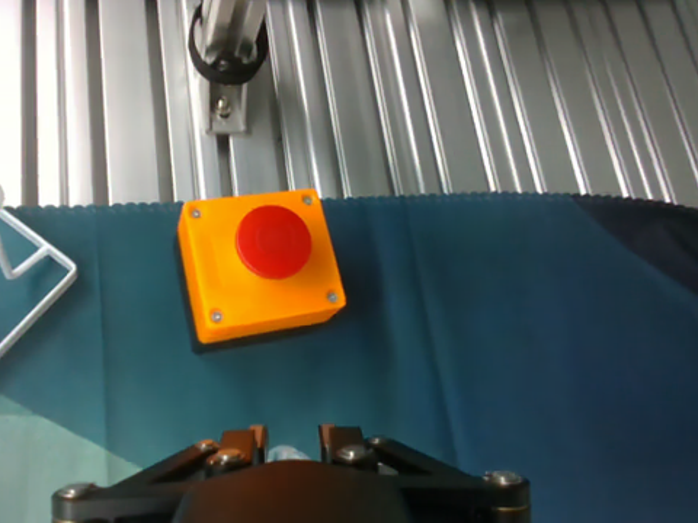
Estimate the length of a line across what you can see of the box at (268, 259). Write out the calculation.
True size ≈ 7.9 cm
Edges: (187, 275), (331, 248)
Apparent size = √((331 - 187)² + (275 - 248)²) = 147 px
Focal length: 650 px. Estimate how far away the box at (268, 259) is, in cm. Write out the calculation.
Distance from the camera = focal length × true size / apparent size = 650 × 7.9 / 147 = 34.9 cm
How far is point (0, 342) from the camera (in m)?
0.358
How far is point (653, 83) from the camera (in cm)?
56.0
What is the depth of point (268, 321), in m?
0.343
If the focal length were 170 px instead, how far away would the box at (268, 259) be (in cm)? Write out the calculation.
Distance from the camera = focal length × true size / apparent size = 170 × 7.9 / 147 = 9.1 cm
